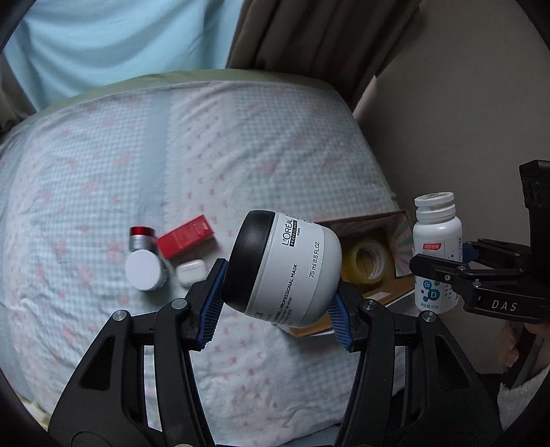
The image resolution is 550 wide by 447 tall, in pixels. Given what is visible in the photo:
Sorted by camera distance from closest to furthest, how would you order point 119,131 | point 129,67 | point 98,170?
point 98,170, point 119,131, point 129,67

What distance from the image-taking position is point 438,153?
510 mm

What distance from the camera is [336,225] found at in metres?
0.366

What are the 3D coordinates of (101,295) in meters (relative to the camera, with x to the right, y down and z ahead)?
(-0.331, 0.161, 0.280)

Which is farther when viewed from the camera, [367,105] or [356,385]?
[367,105]

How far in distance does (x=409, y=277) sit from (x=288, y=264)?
0.445 meters

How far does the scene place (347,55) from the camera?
0.629 meters

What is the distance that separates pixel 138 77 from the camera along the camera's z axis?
1.622ft

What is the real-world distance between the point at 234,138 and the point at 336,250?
1.481 ft

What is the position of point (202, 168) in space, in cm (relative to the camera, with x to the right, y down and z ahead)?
(-15.6, -9.3, 43.4)

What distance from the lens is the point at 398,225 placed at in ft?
1.393

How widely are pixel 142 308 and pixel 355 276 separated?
41.3cm

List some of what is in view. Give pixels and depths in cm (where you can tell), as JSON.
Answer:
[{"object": "tilted mask jar", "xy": [285, 266], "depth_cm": 9.0}, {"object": "brown curtain", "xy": [309, 45], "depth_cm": 58.8}, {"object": "checked bedspread", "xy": [240, 154], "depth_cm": 46.9}, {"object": "plain beige wall", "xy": [463, 102]}, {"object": "green sheet", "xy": [193, 76], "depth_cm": 53.2}]

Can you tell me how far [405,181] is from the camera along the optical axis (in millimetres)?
665

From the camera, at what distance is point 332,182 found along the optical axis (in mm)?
504

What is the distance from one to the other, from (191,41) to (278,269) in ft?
3.089

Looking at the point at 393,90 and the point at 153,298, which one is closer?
the point at 153,298

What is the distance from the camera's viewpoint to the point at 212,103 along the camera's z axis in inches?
20.03
